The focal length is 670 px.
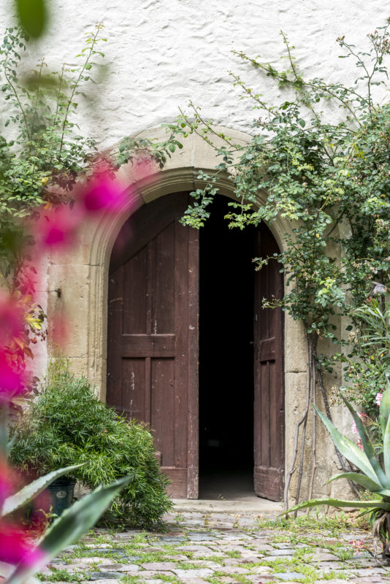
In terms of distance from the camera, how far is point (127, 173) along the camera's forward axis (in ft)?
17.3

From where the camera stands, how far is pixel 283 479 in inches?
207

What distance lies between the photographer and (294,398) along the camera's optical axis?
5.12m

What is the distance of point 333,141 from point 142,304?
2.01 m

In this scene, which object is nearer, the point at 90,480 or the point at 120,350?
the point at 90,480

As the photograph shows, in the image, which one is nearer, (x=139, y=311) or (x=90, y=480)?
(x=90, y=480)

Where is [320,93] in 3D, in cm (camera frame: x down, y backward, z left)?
(-155, -524, -98)

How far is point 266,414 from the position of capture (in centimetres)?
566

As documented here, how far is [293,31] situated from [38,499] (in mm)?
4042

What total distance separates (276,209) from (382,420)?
1889 millimetres

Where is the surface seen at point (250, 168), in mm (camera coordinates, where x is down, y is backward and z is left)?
(-951, -5156, -424)

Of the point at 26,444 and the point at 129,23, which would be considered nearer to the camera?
the point at 26,444

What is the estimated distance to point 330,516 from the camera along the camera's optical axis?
15.8 ft

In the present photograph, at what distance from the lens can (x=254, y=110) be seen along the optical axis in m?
5.34

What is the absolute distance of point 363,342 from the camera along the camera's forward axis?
4.91m

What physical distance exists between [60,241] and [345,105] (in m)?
4.29

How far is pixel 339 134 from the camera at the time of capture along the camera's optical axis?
507 centimetres

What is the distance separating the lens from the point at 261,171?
5234mm

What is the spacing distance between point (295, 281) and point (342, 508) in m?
1.72

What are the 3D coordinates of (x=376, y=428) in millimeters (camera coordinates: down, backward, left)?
(913, -4500, -1217)

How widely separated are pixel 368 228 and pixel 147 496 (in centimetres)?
255
